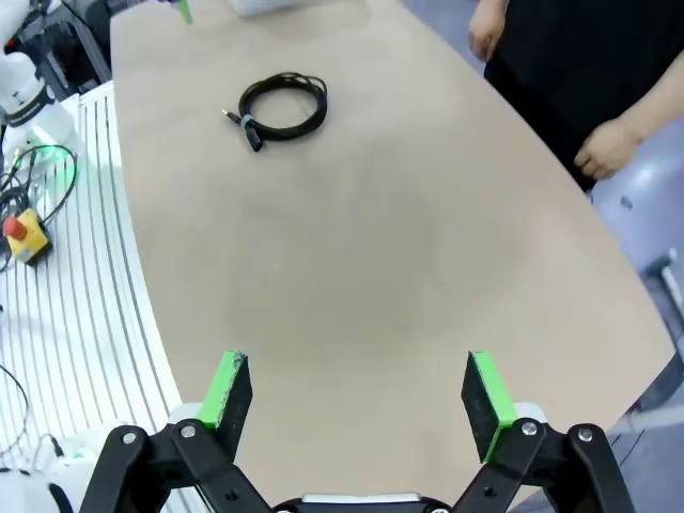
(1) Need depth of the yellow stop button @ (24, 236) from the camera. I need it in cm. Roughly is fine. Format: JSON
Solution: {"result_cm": 54}
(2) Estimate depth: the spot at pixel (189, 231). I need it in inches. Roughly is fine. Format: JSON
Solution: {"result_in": 18}
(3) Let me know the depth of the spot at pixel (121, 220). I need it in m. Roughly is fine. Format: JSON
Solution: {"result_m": 0.63}
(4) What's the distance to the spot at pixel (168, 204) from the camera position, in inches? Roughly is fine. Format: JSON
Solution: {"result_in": 18}
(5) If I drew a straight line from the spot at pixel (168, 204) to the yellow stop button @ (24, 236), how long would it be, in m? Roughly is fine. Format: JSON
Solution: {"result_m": 0.38}
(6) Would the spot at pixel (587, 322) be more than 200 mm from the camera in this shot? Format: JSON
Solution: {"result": true}
